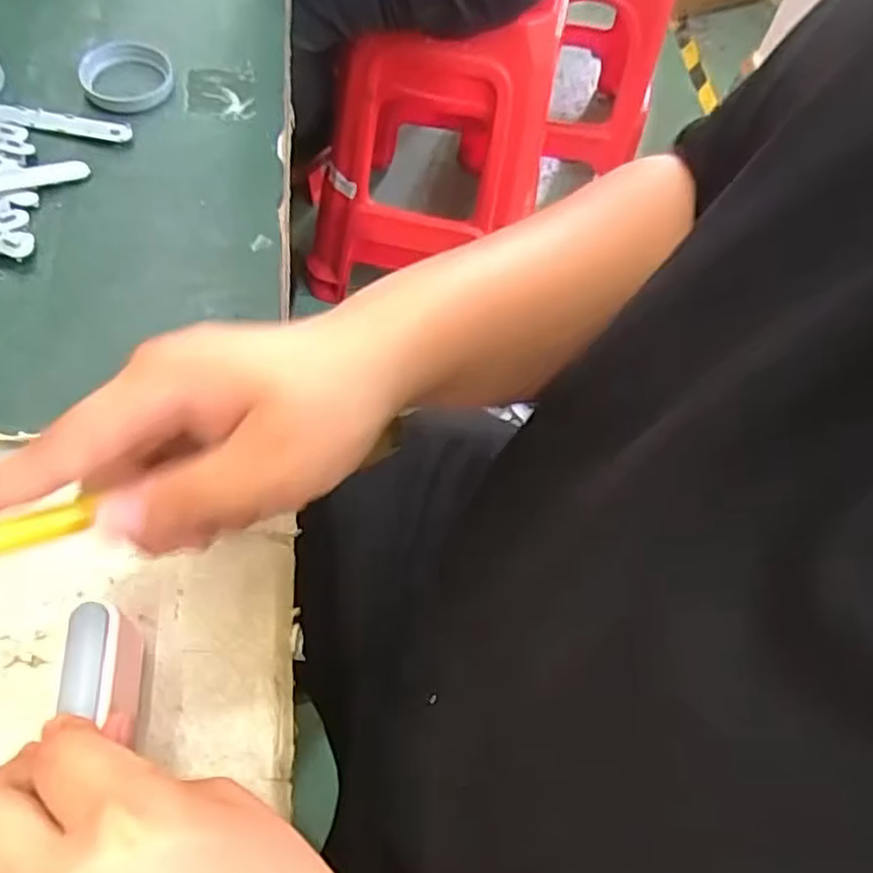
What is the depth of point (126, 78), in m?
0.454
